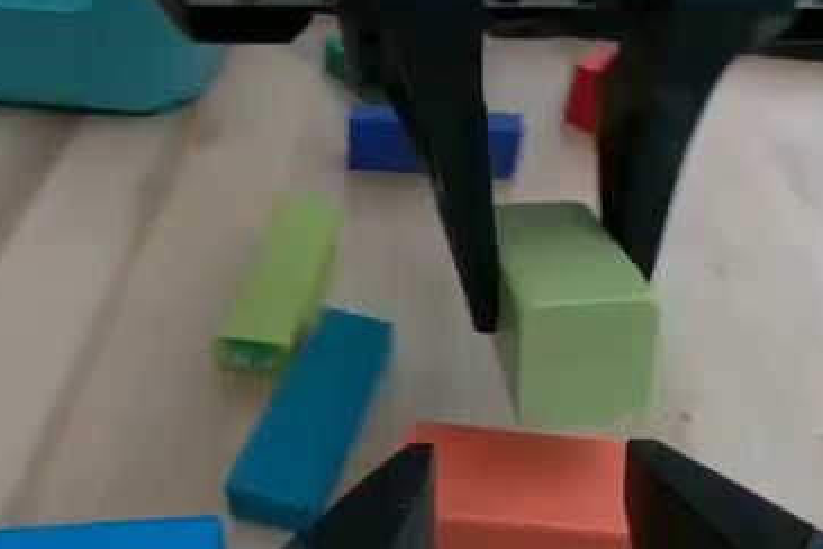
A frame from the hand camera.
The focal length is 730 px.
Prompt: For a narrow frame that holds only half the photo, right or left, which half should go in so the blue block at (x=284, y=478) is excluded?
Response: Right.

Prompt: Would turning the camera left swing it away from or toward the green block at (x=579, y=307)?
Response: Away from.

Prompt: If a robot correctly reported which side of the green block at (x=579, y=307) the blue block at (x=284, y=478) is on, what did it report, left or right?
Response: Left.

